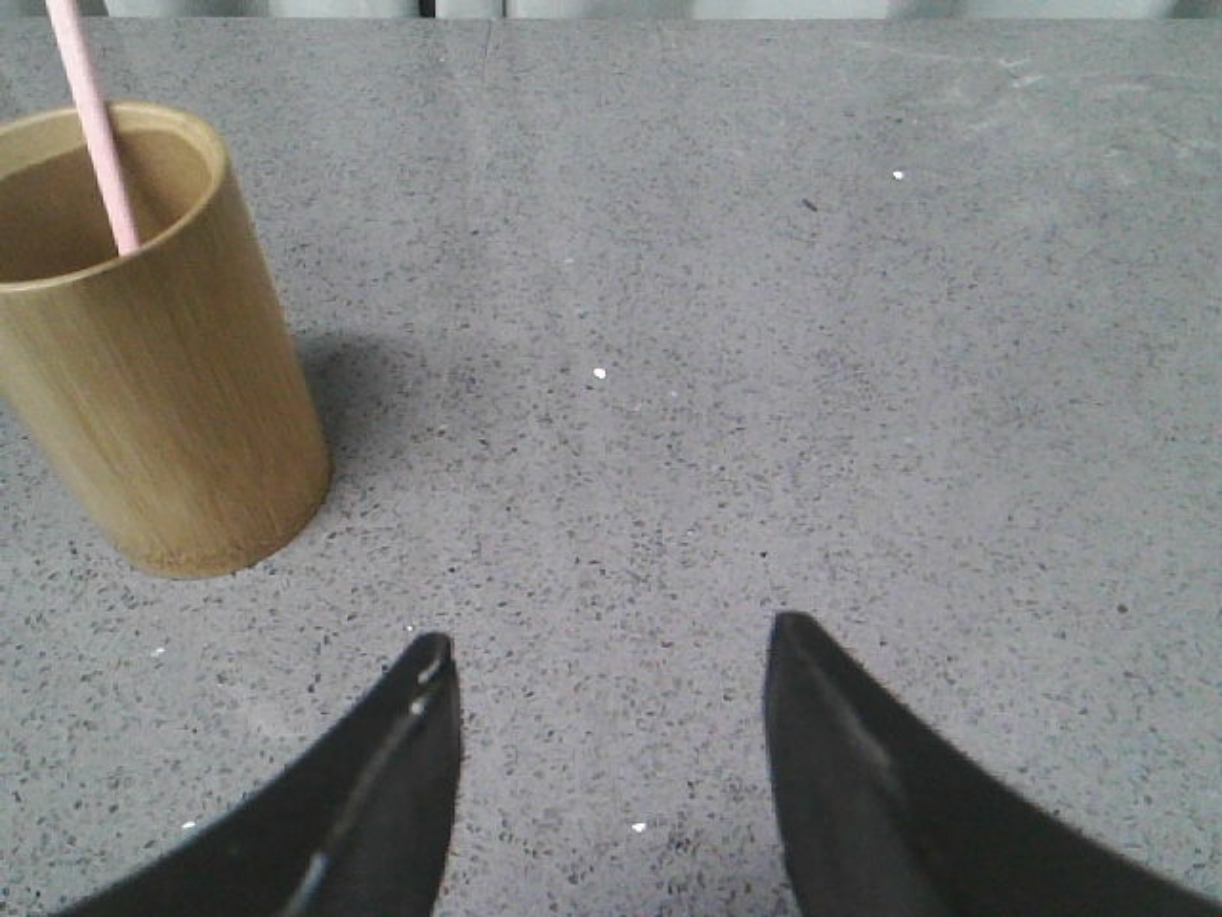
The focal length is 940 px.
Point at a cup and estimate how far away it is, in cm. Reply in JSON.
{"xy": [149, 371], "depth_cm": 24.5}
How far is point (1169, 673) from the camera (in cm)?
29.8
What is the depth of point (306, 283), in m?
0.416
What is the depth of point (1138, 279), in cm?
42.5
